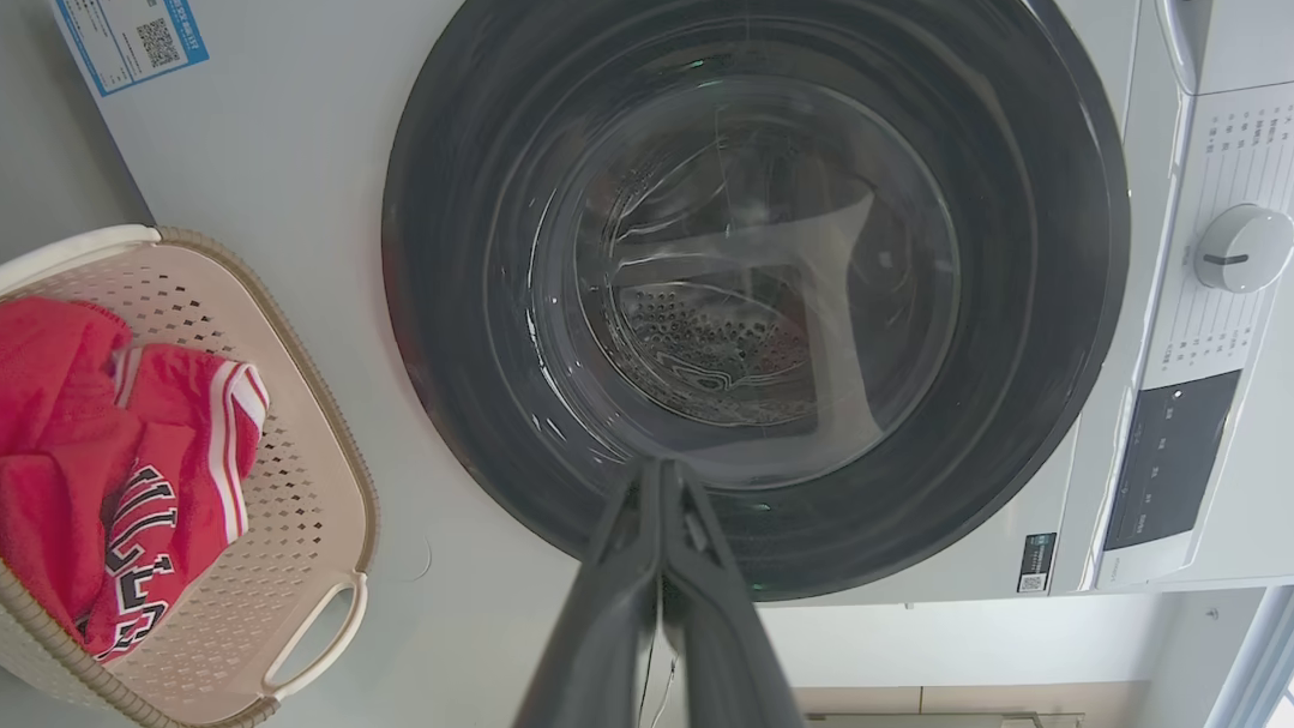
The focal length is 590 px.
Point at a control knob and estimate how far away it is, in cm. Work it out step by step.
Position in the image: (1244, 245)
Opposite edges: (1228, 291), (1257, 205)
Size in pixels = sqrt((1257 - 1228)**2 + (291 - 205)**2) = 91 px
Physical size ~ 5.2 cm
Depth = focal length * physical size / size in pixels = 590 * 5.2 / 91 = 33.7 cm
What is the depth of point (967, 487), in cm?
40.0
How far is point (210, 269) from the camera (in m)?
0.349
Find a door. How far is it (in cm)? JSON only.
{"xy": [758, 270], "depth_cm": 42.5}
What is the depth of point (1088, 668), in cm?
184.3
